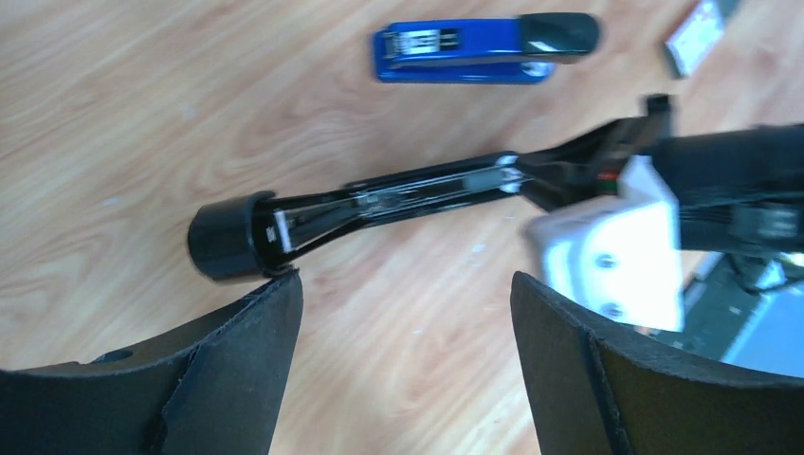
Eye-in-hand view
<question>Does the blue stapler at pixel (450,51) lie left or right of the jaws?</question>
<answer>Right.</answer>
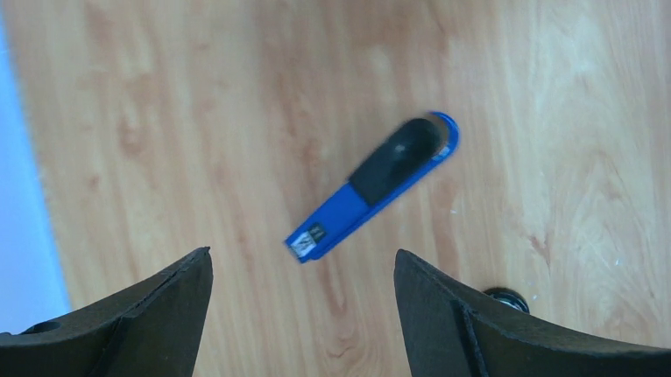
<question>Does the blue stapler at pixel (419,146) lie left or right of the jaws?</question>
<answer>Right.</answer>
